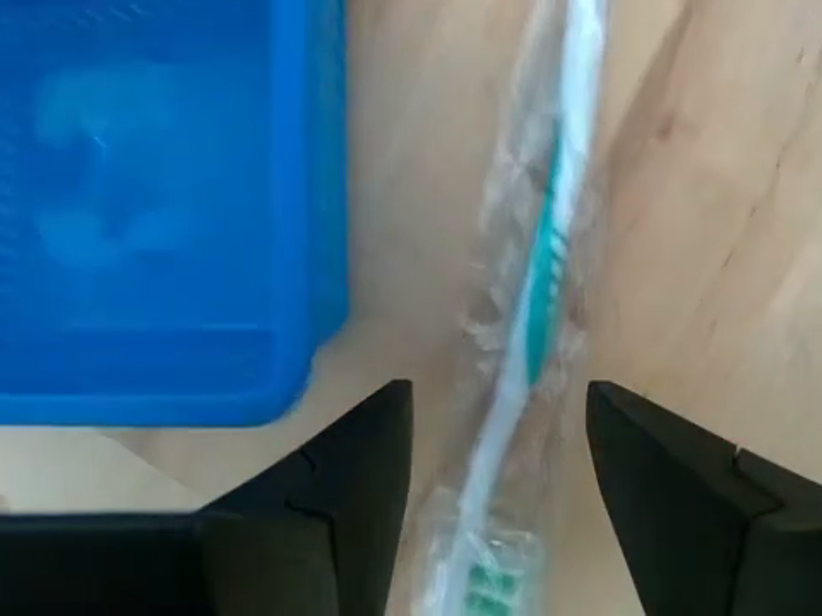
Poking the blue basket seen at (124, 127) so it moves toward the image's vertical centre line: left or right side? Left
Want the toothbrush seen at (583, 43) farther from the image centre? Push it from which side, right or left? Left
